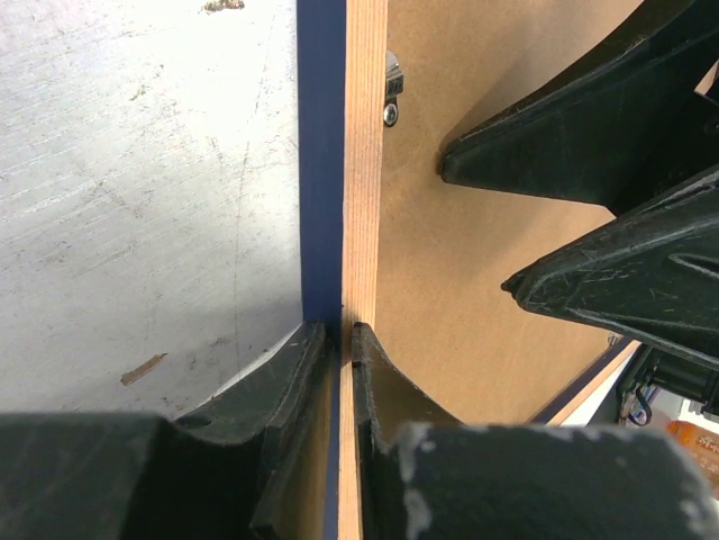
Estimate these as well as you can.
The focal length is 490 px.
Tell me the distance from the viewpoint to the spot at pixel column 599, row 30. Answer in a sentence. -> The range from the camera to the spot at pixel column 599, row 30 is 8.7 in.
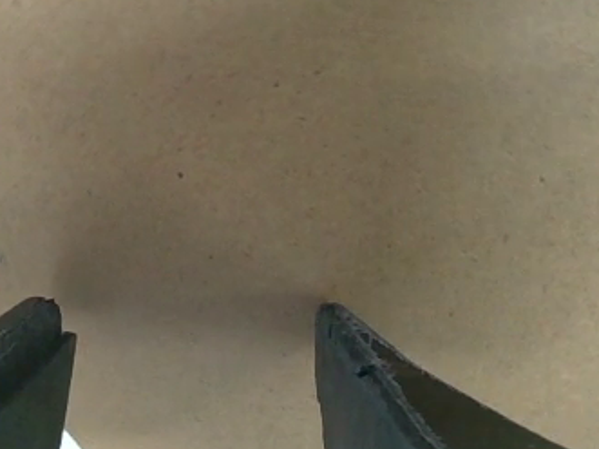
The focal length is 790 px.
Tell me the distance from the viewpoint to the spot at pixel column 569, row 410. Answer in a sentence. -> The range from the camera to the spot at pixel column 569, row 410 is 6.4 in.
